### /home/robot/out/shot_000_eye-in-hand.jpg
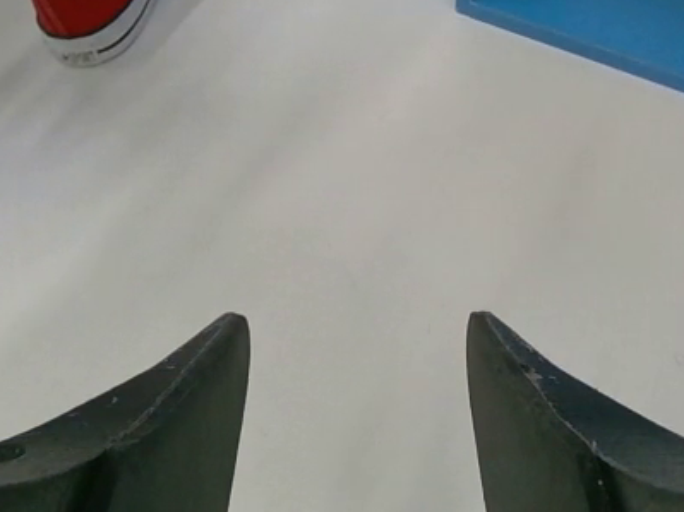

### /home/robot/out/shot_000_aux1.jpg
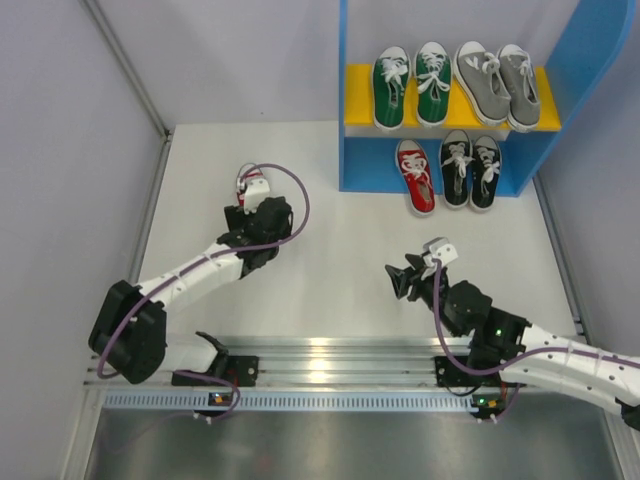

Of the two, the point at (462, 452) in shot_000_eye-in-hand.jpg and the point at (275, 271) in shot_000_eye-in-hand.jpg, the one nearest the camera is the point at (462, 452) in shot_000_eye-in-hand.jpg.
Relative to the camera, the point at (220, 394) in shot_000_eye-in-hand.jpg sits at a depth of 11.9 centimetres.
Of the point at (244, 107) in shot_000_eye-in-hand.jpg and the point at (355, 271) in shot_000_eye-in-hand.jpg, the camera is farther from the point at (244, 107) in shot_000_eye-in-hand.jpg.
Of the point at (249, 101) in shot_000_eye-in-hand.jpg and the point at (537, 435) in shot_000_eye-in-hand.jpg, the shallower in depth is the point at (537, 435) in shot_000_eye-in-hand.jpg.
